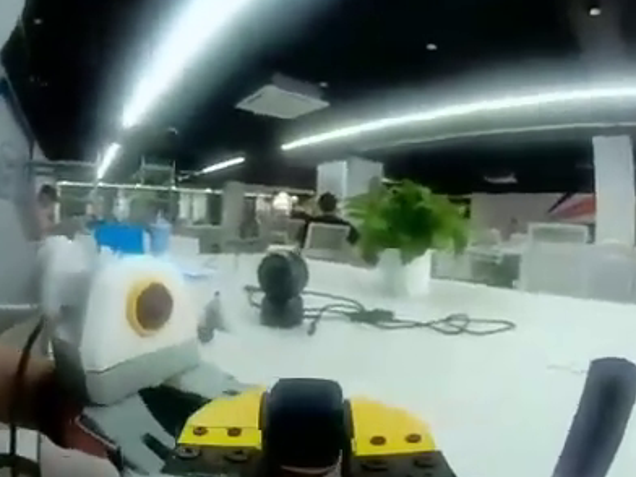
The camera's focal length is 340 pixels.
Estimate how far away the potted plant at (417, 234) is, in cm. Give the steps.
Physical span ≈ 29.5 cm
Edges: (362, 252), (466, 219)
Span in pixels = sqrt((466 - 362)^2 + (252 - 219)^2) = 109 px
Distance from the camera = focal length * physical span / span in pixels = 340 * 29.5 / 109 = 92.0 cm
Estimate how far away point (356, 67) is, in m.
3.145
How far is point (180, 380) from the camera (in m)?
0.158
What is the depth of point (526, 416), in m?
0.275
